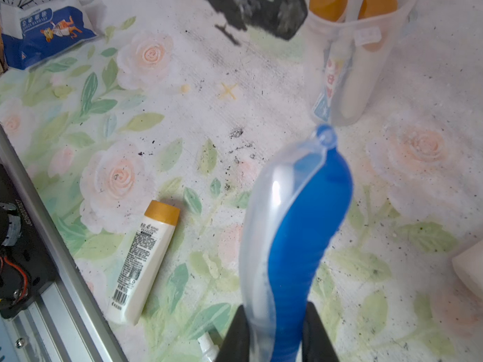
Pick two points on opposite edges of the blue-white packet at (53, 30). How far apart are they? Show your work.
Actual size ≈ 13.4 cm
Endpoints: (1, 37), (92, 26)
Size in pixels = √((92 − 1)² + (37 − 26)²) = 92 px
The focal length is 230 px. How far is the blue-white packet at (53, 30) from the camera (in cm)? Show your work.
Distance from the camera = focal length × actual size / size in pixels = 230 × 13.4 / 92 = 33.5 cm
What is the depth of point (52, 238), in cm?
29.5
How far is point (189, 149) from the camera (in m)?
0.30
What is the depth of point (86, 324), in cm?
26.2
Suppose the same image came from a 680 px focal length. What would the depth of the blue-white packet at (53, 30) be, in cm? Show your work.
Distance from the camera = focal length × actual size / size in pixels = 680 × 13.4 / 92 = 99.0 cm
